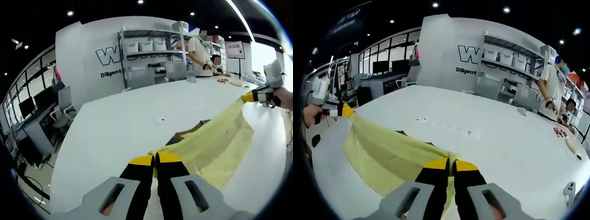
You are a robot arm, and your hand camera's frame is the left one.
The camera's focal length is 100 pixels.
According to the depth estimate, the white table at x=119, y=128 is 0.4 m from the camera.
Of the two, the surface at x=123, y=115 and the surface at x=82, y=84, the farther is the surface at x=82, y=84.
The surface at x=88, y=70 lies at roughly 1.9 m from the camera.
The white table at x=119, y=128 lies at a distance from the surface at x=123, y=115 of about 0.1 m.
